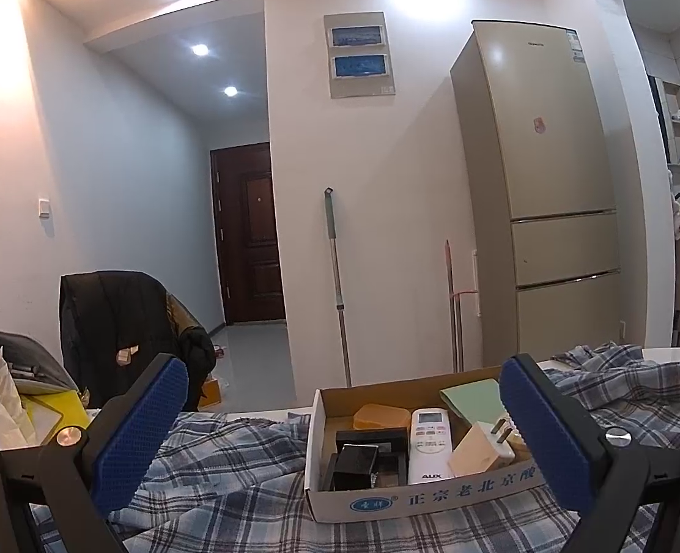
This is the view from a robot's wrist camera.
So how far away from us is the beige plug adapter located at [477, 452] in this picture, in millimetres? 269
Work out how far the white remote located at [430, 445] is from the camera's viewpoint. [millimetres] 328
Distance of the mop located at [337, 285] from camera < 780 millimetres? No
